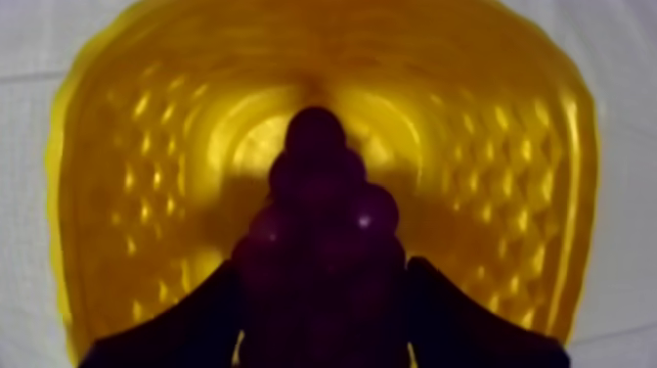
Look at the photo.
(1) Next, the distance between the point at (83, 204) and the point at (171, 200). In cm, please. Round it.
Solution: About 5 cm, straight-line.
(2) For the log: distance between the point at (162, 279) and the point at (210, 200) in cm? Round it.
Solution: Roughly 5 cm in a straight line.
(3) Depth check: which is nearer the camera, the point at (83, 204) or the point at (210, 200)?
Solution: The point at (83, 204), I think.
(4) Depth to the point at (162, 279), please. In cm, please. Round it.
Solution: Roughly 15 cm from the viewpoint.
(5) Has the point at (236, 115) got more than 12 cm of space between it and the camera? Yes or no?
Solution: yes
